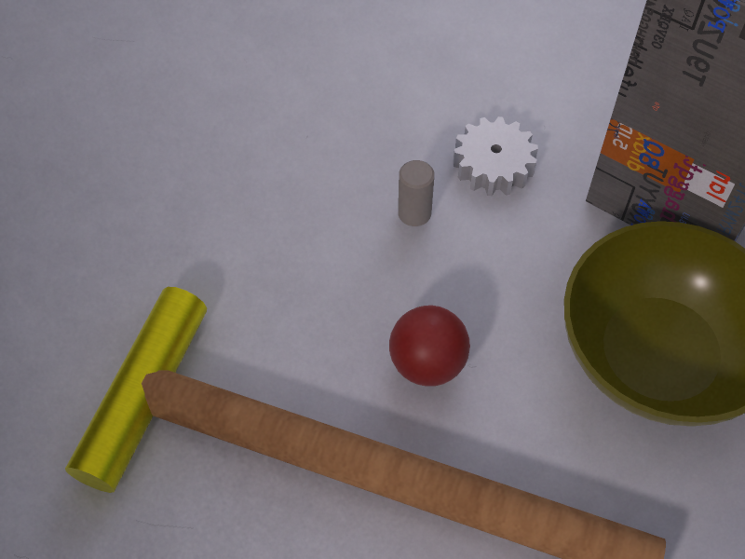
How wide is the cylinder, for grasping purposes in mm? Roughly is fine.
19

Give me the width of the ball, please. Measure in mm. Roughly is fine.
41

